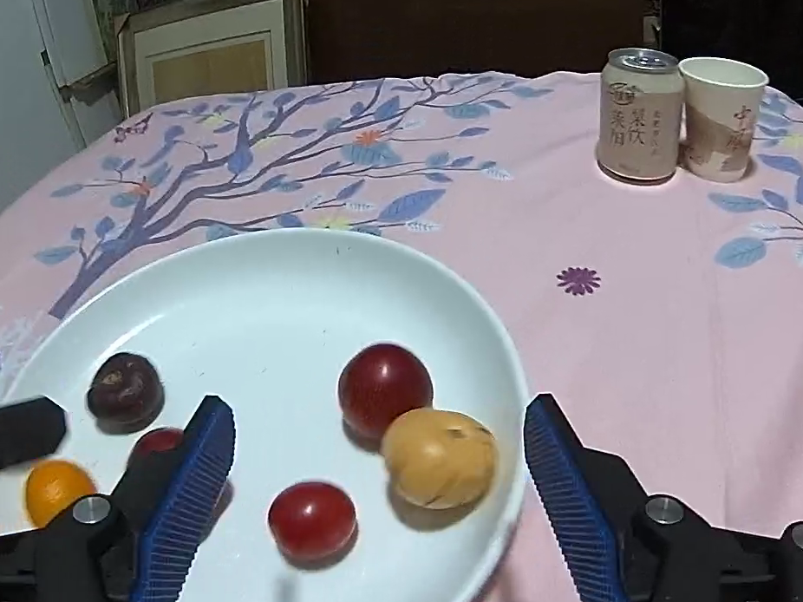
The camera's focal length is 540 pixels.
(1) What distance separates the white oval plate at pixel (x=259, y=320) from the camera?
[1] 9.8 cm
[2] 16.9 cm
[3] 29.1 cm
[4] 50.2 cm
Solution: [3]
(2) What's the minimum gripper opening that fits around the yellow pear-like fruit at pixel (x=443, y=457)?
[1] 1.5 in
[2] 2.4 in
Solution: [1]
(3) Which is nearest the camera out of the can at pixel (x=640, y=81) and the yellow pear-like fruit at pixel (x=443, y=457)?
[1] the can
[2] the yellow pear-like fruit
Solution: [2]
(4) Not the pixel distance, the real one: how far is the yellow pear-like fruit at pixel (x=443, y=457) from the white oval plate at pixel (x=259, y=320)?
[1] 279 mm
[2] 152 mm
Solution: [2]
